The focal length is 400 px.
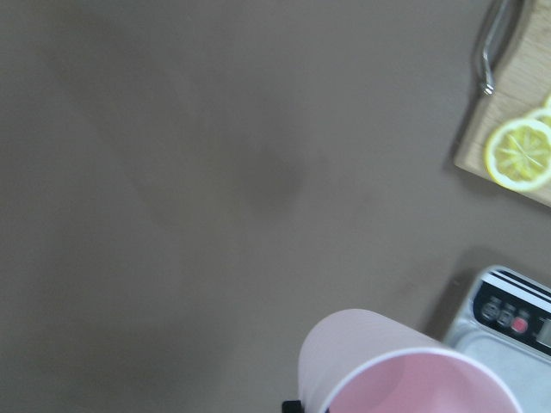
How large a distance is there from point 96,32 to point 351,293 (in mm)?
289

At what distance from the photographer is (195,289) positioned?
0.325 metres

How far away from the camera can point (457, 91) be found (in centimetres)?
33.2

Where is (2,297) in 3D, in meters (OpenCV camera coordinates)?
(-0.214, 0.069, 0.311)

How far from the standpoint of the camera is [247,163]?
321mm

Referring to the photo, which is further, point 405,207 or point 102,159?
point 405,207

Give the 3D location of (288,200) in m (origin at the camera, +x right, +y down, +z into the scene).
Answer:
(0.011, -0.007, 0.327)

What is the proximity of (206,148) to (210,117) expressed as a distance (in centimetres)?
2.5

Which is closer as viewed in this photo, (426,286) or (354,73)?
(354,73)

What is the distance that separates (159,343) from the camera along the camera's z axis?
326 millimetres

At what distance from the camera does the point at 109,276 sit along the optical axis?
0.318 m

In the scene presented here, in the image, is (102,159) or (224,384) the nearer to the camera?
(102,159)

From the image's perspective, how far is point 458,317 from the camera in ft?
1.072

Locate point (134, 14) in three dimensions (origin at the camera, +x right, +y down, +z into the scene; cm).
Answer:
(-10.7, -14.8, 30.4)

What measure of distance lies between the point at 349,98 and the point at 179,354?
251 mm

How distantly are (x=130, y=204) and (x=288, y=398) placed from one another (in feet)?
0.684

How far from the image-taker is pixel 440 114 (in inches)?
13.10

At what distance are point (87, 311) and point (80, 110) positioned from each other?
0.158 meters

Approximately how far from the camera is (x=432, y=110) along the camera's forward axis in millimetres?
332

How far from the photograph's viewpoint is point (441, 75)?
1.083 feet

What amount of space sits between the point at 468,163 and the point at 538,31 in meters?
0.122
